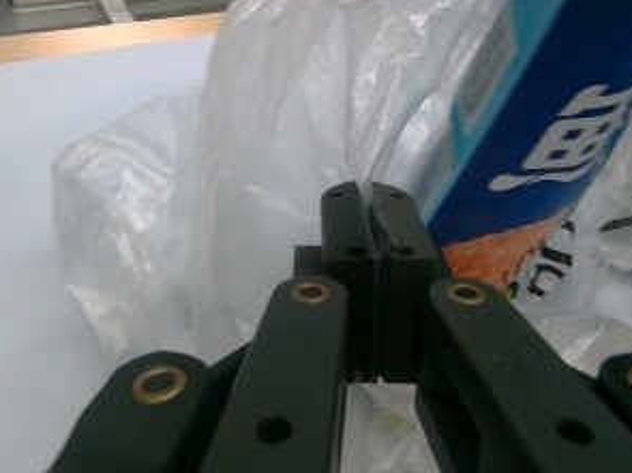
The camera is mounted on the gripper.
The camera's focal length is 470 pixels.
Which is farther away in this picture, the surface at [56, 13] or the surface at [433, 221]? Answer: the surface at [56, 13]
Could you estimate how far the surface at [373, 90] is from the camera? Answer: 12.5 centimeters
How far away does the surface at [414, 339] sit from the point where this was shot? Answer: 8.5 centimeters
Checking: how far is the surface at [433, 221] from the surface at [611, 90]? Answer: 5.4 centimeters
